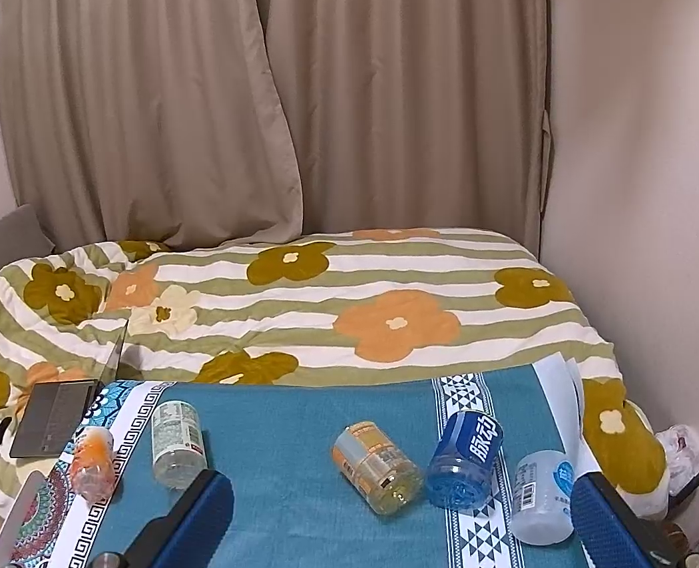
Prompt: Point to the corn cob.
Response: I'd need a view that shows the corn cob, and this one doesn't.

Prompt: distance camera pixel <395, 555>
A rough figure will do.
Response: It's 31 centimetres away.

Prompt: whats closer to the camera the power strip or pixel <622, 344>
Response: I can't answer that: there isn't a power strip in the photo.

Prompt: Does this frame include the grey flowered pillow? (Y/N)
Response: N

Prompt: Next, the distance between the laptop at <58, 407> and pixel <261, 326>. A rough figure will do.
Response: My estimate is 59 centimetres.

